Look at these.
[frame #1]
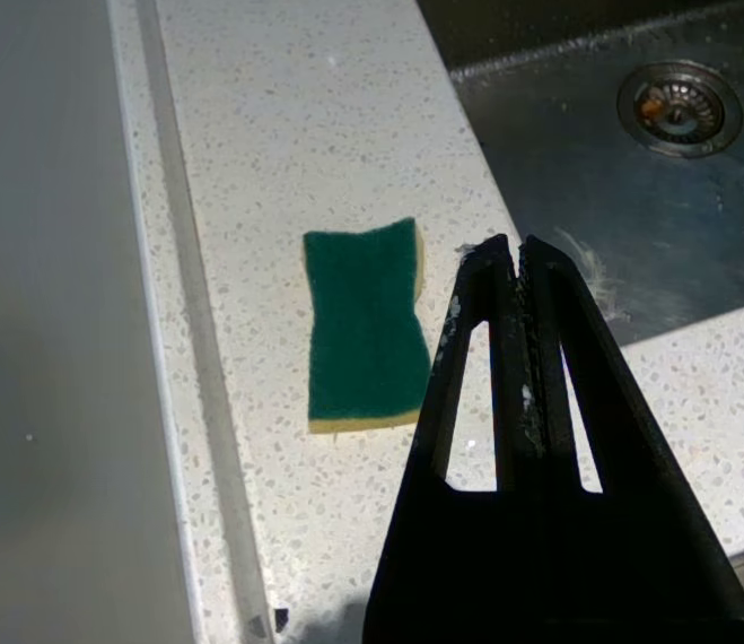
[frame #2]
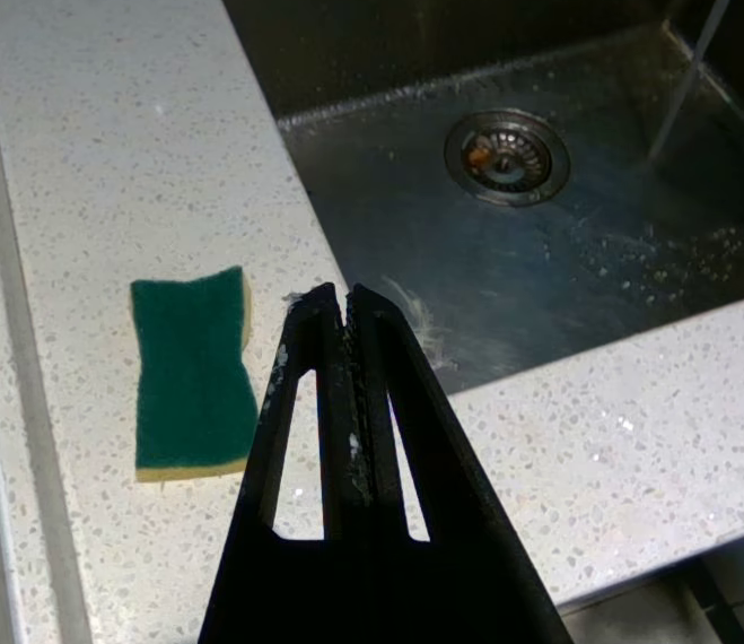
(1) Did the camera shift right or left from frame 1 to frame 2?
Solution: right
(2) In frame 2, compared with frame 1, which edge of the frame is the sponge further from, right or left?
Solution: right
